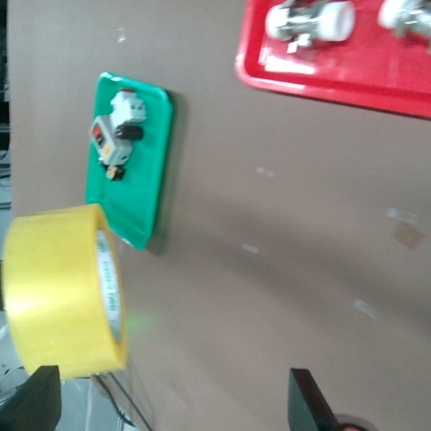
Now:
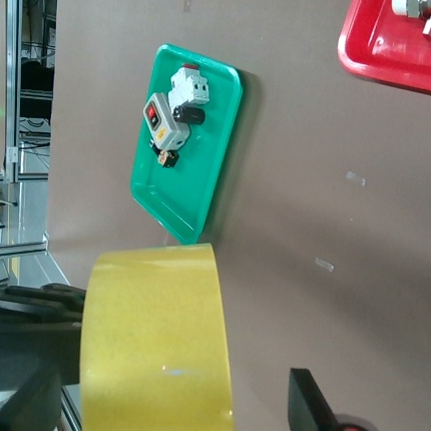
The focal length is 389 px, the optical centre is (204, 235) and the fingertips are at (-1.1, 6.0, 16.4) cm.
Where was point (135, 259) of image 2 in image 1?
[42, 216]
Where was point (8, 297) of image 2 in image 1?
out of view
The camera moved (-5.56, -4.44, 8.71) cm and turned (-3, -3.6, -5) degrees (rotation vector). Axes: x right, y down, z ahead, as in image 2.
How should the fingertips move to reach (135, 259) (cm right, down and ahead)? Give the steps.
Match in image 1: (42, 216)
Lens distortion: small
Without the rotation = (42, 216) rotated by (3, 3.6, 5) degrees = (72, 183)
Parallax in y = 183 − 259 = -76 px
Pixels from centre = 183 − 235 = -52 px
Depth = (focal length × move down − pixels from centre × move ahead) / parallax = (389 × (-4.44) − (-52) × 8.71) / (-76) = (-1727.16 − (-452.92)) / (-76) = -1274.24 / (-76) = 16.8 cm
Right of the camera = (x − centre x) × depth / focal length = (135 − 204) × 16.8 / 389 = -3.0 cm
Down from the camera = (y − centre y) × depth / focal length = (259 − 235) × 16.8 / 389 = 1.0 cm
Offset = (right, down, depth) − fingertips = (-3.0, 1.0, 16.8) − (-1.1, 6.0, 16.4) = (-1.9, -5.0, 0.4) cm
If I closed now, would that point be between the fingertips? no
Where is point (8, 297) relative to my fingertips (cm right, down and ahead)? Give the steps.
Match in image 1: out of view, so can't triangulate
Depth by eye ≈ 21.4 cm
Right of the camera = (x − centre x) × depth / focal length = (8 − 204) × 21.4 / 389 = -10.8 cm
Down from the camera = (y − centre y) × depth / focal length = (297 − 235) × 21.4 / 389 = 3.4 cm
Offset = (right, down, depth) − fingertips = (-10.8, 3.4, 21.4) − (-1.1, 6.0, 16.4) = (-9.7, -2.6, 5.0) cm
If I closed now, would that point be between the fingertips? no
